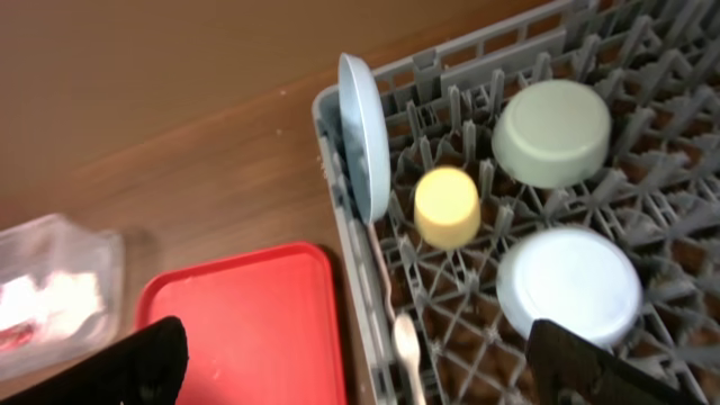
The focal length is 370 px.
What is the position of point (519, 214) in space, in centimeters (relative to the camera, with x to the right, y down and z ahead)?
(19.0, 1.5, 42.5)

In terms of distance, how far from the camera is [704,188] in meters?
0.38

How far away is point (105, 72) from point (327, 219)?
399mm

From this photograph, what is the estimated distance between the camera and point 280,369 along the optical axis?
17.41 inches

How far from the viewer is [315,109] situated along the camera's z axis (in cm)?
45.7

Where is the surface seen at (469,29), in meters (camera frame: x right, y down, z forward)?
(0.175, -0.266, 0.561)

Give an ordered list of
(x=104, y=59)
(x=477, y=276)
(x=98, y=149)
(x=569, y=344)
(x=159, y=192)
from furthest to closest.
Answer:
1. (x=98, y=149)
2. (x=159, y=192)
3. (x=104, y=59)
4. (x=477, y=276)
5. (x=569, y=344)

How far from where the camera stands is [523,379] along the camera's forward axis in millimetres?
370

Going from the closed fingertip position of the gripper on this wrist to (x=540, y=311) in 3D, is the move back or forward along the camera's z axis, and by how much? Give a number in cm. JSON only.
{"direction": "forward", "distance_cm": 21.4}

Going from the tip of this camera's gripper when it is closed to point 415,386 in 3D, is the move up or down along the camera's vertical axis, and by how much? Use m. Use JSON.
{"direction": "down", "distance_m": 0.150}

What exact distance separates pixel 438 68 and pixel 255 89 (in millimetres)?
323

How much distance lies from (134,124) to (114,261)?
0.782 feet

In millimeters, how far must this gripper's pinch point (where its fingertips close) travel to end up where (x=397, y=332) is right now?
302

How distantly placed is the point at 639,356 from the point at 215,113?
67.6 cm

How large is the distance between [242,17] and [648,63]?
0.53 metres

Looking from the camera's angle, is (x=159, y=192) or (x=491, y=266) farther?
(x=159, y=192)

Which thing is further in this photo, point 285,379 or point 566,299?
point 285,379

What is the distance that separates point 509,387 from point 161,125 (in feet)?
2.18

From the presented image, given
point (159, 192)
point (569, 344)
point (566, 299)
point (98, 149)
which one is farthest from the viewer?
point (98, 149)

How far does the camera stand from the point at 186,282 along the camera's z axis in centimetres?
52.9

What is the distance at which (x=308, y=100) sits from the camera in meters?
0.60

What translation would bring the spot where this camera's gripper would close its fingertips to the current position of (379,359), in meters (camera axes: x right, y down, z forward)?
(0.021, 0.111, 0.242)

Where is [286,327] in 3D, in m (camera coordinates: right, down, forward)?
(-0.089, 0.160, 0.460)

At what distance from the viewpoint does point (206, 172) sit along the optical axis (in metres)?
0.60

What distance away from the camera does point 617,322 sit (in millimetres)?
290

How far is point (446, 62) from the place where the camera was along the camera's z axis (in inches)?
18.67

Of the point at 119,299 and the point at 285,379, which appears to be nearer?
the point at 285,379
